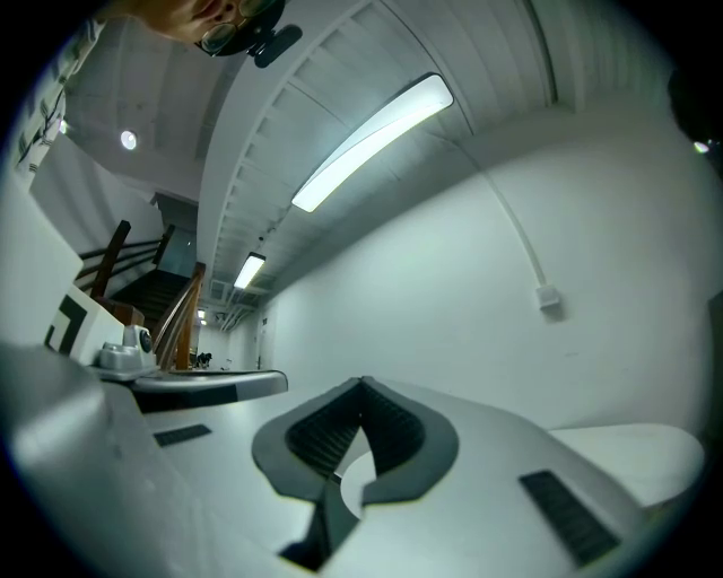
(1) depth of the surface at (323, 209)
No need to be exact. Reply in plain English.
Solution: Its depth is about 162 cm.
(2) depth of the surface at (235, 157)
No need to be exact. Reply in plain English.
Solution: Its depth is about 81 cm.
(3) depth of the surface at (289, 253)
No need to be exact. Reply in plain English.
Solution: Its depth is about 229 cm.
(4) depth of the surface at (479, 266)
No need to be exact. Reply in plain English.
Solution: Its depth is about 77 cm.
